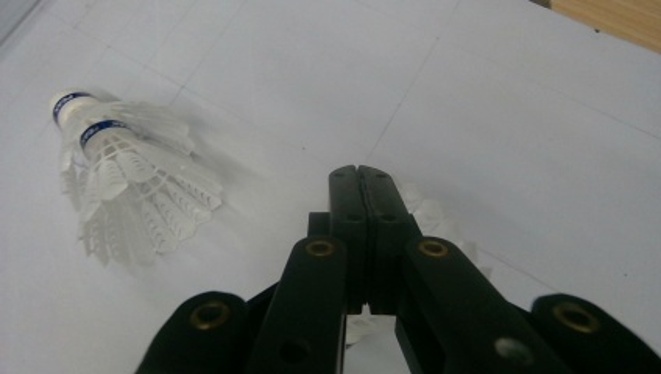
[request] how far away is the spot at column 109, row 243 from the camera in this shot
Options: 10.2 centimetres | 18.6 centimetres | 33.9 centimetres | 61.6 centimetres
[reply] 18.6 centimetres
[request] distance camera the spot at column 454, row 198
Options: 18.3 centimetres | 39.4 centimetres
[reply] 18.3 centimetres
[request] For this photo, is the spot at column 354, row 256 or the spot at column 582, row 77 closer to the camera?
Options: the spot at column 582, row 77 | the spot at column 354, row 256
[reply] the spot at column 354, row 256
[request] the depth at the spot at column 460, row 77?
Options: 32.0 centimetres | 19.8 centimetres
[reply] 19.8 centimetres
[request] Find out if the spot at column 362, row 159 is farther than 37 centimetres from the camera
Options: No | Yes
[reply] No
